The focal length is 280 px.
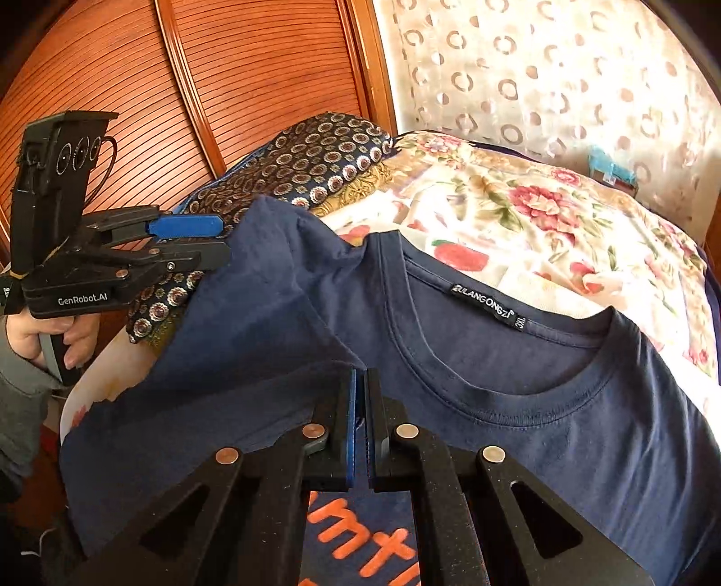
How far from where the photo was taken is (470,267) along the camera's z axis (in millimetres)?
200

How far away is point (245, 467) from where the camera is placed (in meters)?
0.06

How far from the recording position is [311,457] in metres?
0.07

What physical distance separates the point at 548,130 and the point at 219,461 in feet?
6.27

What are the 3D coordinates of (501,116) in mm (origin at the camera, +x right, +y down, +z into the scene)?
(870, -1186, 1293)

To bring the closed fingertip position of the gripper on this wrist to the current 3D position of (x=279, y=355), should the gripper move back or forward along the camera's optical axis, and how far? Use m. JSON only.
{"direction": "forward", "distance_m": 0.035}

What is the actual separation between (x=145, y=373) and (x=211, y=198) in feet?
0.59

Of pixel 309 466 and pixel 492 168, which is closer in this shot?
pixel 309 466

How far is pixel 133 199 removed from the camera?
54.9cm

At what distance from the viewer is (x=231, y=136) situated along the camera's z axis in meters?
0.66

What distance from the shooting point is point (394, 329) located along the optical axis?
0.526 ft

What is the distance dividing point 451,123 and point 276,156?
186.8 cm

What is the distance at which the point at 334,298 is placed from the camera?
0.589 ft

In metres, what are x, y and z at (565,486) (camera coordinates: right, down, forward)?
(0.102, 0.091, 0.090)

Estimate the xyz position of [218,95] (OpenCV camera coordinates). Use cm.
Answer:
(-41.2, -60.7, 55.4)

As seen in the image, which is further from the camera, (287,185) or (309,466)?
(287,185)

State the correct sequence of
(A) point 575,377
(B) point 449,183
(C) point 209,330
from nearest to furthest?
(A) point 575,377
(C) point 209,330
(B) point 449,183

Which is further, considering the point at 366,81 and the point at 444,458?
the point at 366,81

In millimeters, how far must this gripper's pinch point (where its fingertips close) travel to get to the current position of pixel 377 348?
32

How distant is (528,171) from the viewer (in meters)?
0.81

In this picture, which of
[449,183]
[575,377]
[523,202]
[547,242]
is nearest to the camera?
[575,377]

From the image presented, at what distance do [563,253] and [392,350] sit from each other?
58.9cm

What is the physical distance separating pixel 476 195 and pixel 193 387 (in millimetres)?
814

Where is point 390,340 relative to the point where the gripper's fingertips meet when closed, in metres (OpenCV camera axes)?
(0.015, -0.017, 0.029)

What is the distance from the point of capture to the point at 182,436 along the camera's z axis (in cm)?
13.4

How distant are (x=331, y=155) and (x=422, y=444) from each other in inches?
9.23

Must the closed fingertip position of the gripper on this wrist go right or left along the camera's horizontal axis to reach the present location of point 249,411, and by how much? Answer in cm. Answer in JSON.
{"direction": "left", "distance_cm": 6.5}
